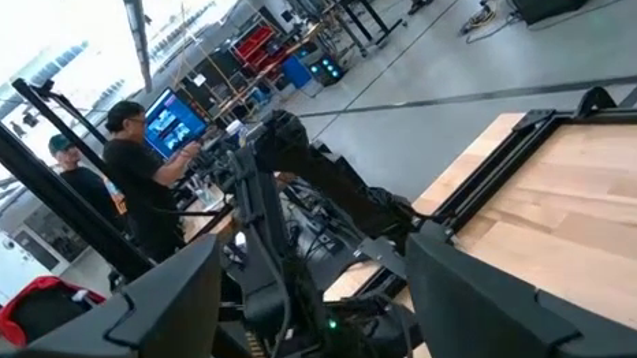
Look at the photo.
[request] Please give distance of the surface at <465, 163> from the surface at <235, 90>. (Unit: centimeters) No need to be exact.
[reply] 439 centimeters.
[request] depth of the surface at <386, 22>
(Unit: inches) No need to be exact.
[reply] 224 inches.
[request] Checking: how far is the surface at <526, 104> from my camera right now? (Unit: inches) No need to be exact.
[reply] 109 inches.
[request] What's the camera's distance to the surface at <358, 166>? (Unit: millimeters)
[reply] 3829 millimeters.
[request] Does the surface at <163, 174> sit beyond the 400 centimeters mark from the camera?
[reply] No.
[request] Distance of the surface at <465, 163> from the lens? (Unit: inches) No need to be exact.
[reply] 39 inches.
